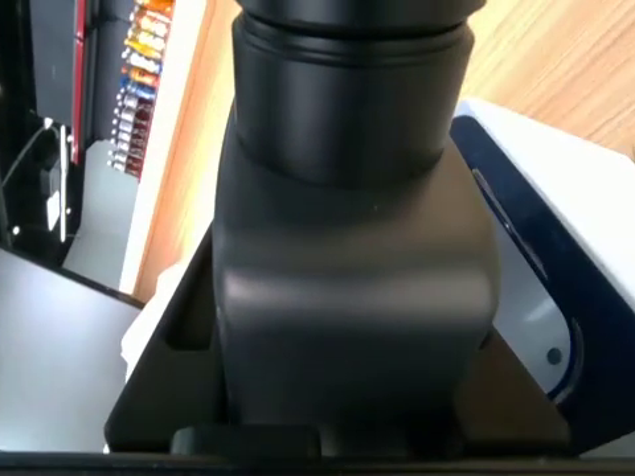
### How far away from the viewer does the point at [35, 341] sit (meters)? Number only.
0.651

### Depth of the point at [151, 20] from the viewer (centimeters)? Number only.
159.2

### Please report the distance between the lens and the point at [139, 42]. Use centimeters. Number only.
164.0

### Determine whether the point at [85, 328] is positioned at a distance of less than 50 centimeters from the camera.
No

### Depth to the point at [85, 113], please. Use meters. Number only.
1.927

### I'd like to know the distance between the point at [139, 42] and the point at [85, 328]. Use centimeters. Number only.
138.3

